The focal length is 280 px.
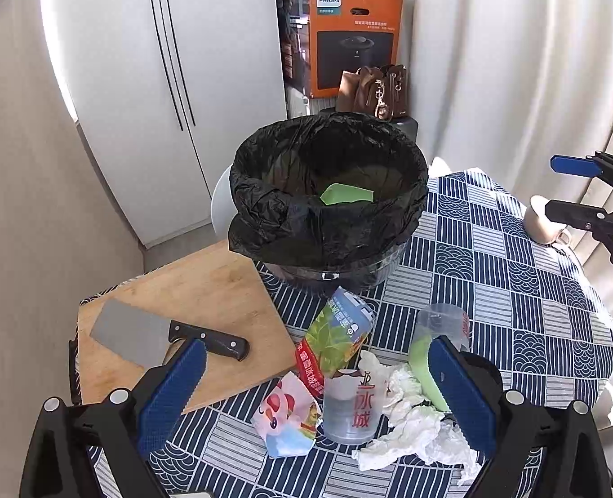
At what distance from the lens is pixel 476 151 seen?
0.826 m

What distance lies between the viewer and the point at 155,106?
98.9cm

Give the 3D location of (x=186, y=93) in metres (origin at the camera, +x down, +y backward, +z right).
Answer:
(-0.703, -1.019, -0.540)

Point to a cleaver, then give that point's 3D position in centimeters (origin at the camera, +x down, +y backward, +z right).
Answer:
(164, 336), at (12.0, -33.7, -20.0)

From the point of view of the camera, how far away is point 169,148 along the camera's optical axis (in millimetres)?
1167

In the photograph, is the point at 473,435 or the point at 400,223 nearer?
the point at 473,435

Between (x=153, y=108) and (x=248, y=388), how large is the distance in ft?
4.016

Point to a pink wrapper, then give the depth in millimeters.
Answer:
[287, 413], 246 millimeters

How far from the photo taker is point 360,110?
3.156 feet

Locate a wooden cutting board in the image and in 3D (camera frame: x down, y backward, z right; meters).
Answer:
(209,292), at (0.064, -0.392, -0.145)

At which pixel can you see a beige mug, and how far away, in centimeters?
(541, 220), 39.6 centimeters

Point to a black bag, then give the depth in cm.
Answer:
(329, 211), 24.6 cm

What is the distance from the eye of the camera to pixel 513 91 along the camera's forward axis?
1.832 feet

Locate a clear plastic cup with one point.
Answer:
(350, 407)

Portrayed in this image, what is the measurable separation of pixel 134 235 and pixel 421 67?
169.1cm

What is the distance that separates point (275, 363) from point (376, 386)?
0.436ft

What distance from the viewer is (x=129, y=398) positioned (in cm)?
6.2

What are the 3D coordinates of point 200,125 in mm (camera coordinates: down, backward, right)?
(-592, -1158, -507)

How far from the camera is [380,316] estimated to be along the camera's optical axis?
1.216ft

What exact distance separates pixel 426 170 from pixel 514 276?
293 millimetres

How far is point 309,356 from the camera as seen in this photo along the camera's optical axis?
30.6 cm

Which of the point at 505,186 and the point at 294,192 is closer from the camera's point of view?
the point at 294,192

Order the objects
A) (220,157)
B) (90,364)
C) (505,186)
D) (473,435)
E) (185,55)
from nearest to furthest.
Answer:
1. (473,435)
2. (90,364)
3. (505,186)
4. (185,55)
5. (220,157)
